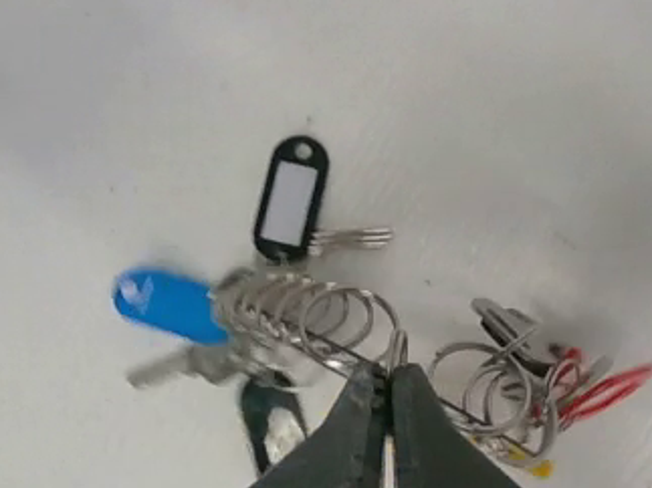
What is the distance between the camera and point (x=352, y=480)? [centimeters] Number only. 8.8
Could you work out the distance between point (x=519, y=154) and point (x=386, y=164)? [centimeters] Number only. 4.9
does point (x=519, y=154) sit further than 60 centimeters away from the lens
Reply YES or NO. NO
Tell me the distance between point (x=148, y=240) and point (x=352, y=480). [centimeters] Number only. 25.0
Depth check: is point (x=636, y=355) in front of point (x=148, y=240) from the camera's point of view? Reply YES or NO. YES
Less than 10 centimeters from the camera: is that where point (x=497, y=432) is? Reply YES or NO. NO
